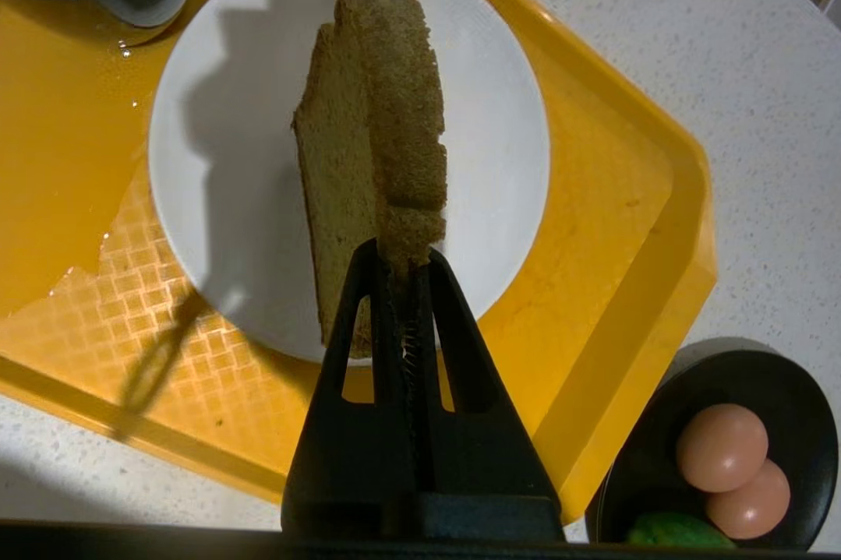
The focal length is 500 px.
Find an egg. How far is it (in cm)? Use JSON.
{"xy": [722, 448], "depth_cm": 29.3}
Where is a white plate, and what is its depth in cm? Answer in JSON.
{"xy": [223, 152], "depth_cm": 22.1}
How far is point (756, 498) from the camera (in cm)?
30.2
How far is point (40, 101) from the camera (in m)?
0.212
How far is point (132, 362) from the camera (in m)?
0.238
